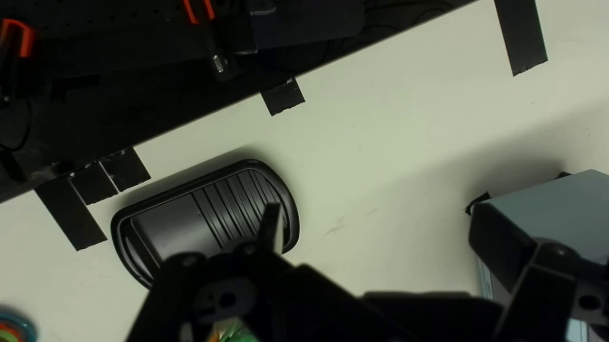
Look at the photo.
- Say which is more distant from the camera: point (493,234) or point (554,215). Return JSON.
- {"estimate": "point (554,215)"}
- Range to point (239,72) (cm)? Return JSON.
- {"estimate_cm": 47.0}
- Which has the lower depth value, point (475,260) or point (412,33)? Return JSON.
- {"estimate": "point (412,33)"}
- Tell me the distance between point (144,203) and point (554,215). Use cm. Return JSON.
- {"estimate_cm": 53.1}
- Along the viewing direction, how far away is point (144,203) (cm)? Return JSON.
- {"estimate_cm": 48.2}
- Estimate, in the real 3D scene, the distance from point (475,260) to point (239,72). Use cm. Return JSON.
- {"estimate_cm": 47.7}
